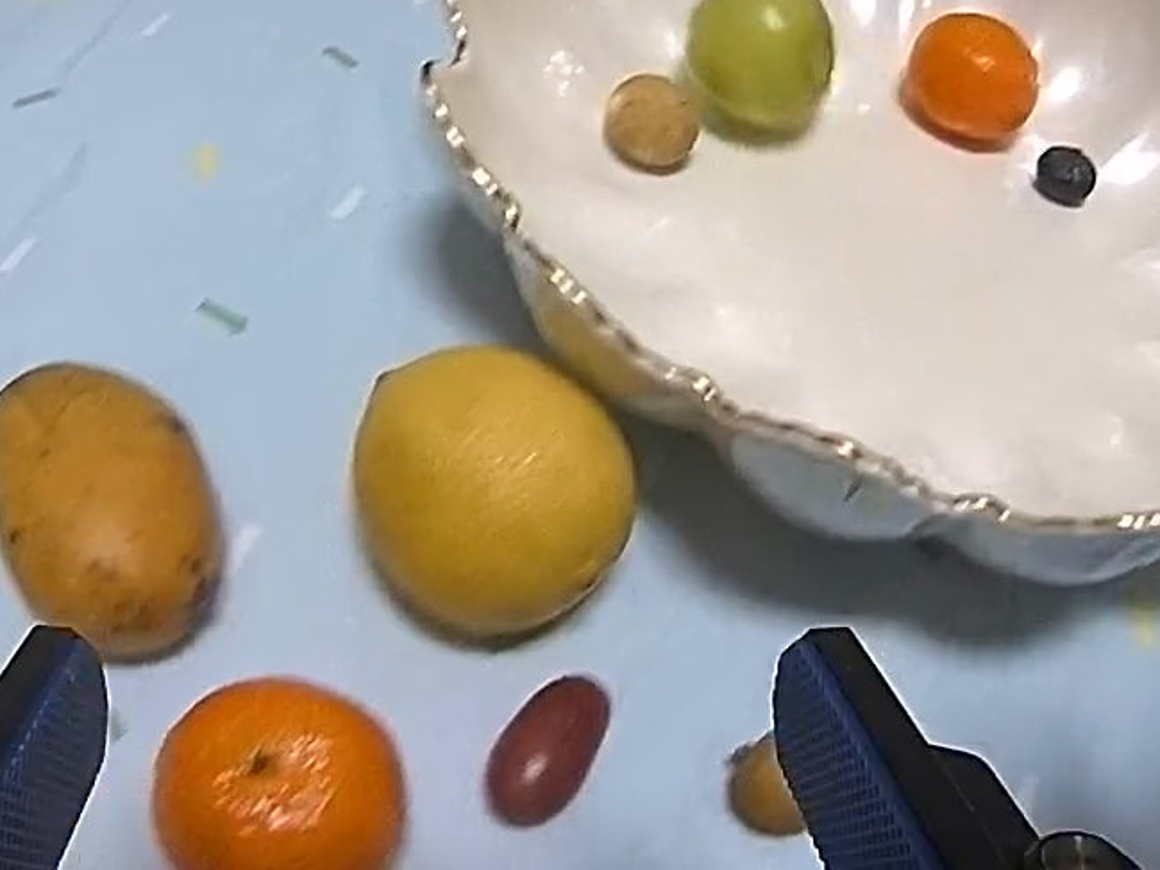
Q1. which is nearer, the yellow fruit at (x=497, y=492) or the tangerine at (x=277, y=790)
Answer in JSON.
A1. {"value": "tangerine"}

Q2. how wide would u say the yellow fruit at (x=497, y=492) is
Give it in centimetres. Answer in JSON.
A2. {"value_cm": 5.5}

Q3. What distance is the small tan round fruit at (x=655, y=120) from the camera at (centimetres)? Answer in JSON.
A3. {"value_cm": 30.2}

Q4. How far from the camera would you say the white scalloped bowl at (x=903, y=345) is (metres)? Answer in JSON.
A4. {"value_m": 0.278}

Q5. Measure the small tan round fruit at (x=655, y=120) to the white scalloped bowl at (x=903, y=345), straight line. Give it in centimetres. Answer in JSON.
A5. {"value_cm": 9.3}

